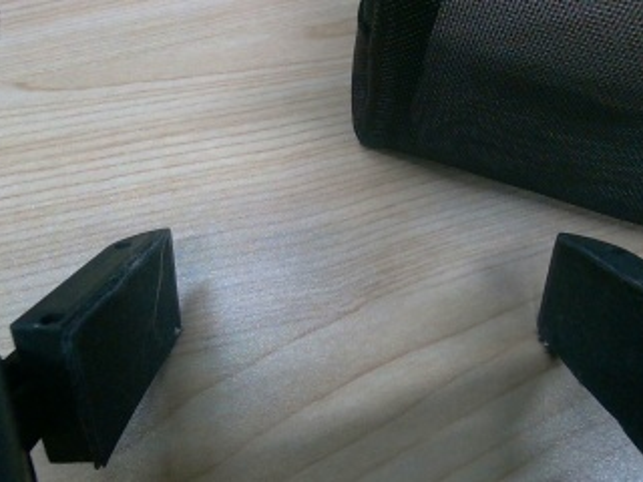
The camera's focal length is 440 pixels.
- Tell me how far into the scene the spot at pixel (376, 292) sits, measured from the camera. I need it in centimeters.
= 10.7
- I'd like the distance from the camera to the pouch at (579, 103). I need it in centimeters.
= 9.2
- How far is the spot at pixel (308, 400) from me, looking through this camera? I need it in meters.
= 0.096
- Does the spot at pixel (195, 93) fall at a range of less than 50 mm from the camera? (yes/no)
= no
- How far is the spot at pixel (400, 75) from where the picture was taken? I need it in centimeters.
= 10.0
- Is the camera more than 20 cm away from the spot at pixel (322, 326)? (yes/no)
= no
